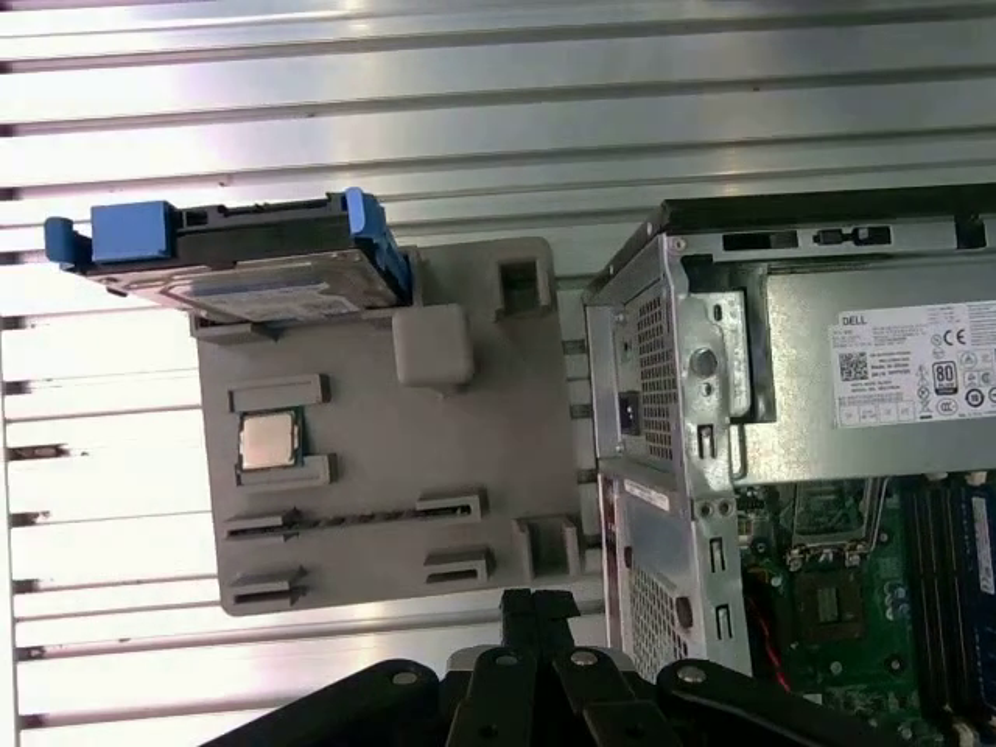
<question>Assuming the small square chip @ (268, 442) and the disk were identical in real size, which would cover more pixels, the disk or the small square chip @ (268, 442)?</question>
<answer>The disk.</answer>
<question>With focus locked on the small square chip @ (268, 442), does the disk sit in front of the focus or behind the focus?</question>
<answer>In front of the focus.</answer>
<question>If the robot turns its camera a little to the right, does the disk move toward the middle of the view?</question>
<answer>No.</answer>
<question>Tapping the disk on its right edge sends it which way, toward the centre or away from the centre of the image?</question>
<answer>Away from the centre.</answer>
